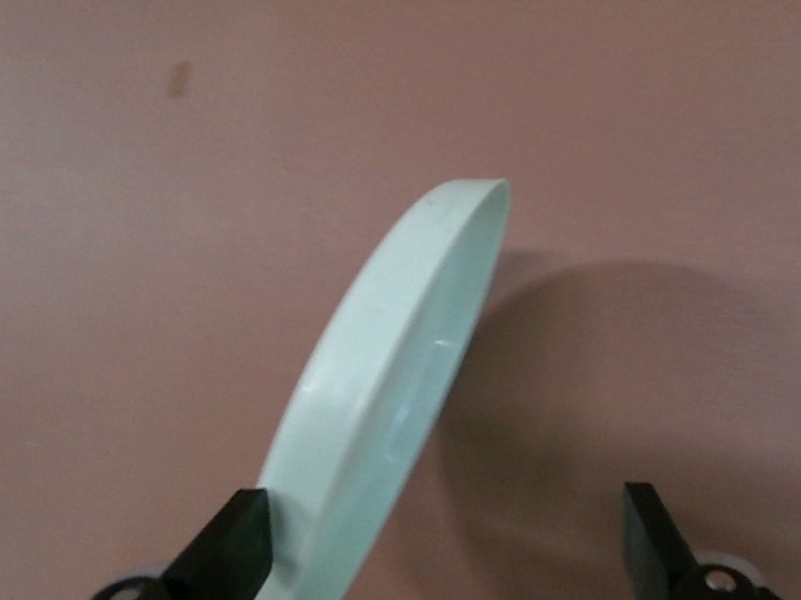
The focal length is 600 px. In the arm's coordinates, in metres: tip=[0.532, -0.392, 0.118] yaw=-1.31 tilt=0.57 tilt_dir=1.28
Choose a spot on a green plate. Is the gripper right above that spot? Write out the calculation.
Green plate: pixel (398, 402)
Where the gripper would land: (594, 452)
Error right in the image: about -0.082 m
Error up in the image: about 0.023 m
Image right, in the arm's axes = (cos(yaw), sin(yaw)) = (cos(-1.31), sin(-1.31)) = (0.258, -0.966)
Image up, in the arm's axes = (-sin(yaw), cos(yaw)) = (0.966, 0.258)
Move = error right * image right + error up * image up = -0.082 * (0.258, -0.966) + 0.023 * (0.966, 0.258) = (0.001, 0.085) m
Target = tip + move = (0.532, -0.392) + (0.001, 0.085) = (0.533, -0.307) m
Length of the move = sqrt(0.001^2 + 0.085^2) = 0.085 m
Lined up (within 0.02 m)? 0.085 >= 0.02, so no
